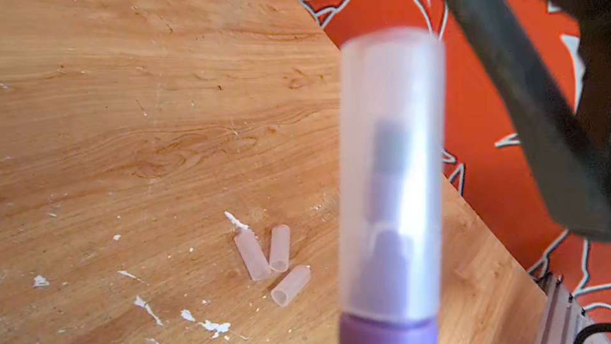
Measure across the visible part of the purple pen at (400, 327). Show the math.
Physical size: about 1.4 cm
Opposite edges: (340, 327), (437, 328)
Apparent size = sqrt((437 - 340)^2 + (328 - 327)^2) = 97 px
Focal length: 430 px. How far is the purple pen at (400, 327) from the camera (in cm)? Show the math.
Depth = focal length * physical size / apparent size = 430 * 1.4 / 97 = 6.2 cm
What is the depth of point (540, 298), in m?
0.62
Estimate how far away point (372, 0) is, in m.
0.70
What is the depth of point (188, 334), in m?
0.27
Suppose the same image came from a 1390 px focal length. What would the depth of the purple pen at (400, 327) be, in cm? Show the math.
Depth = focal length * physical size / apparent size = 1390 * 1.4 / 97 = 20.1 cm
